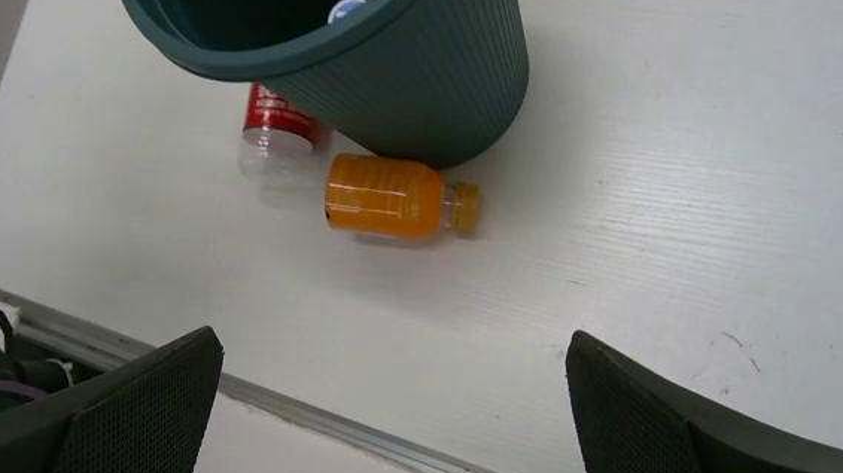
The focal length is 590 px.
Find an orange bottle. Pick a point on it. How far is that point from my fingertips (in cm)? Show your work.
Where the fingertips would meet: pixel (391, 341), depth ≈ 14.9 cm
Orange bottle: pixel (386, 197), depth ≈ 44.0 cm
Forward = object depth - fingertip depth = 44.0 - 14.9 = 29.1 cm
Right of the fingertips ≈ -1.6 cm
Down from the fingertips ≈ -7.7 cm
Straight-line distance = √(forward² + right² + down²) = √(29.1² + (-1.6)² + (-7.7)²) = 30.1 cm
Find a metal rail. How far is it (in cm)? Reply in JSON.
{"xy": [386, 432], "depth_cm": 47.7}
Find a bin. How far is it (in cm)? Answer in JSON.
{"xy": [429, 58], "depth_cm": 31.7}
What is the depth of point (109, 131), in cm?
64.7
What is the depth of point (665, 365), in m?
0.411
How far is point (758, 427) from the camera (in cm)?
8.5
